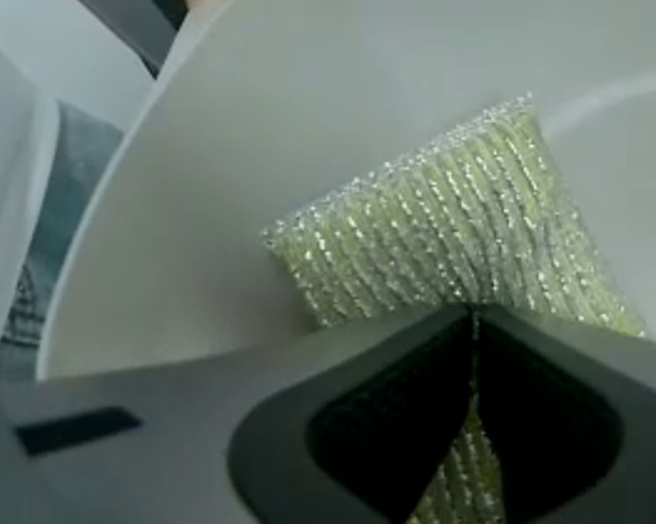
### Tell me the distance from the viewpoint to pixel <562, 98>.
4.2 inches

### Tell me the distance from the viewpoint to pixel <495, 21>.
3.7 inches

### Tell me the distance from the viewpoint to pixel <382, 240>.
4.9 inches

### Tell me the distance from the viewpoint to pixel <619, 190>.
4.0 inches

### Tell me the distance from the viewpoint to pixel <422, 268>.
4.8 inches

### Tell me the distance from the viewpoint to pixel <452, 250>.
4.5 inches

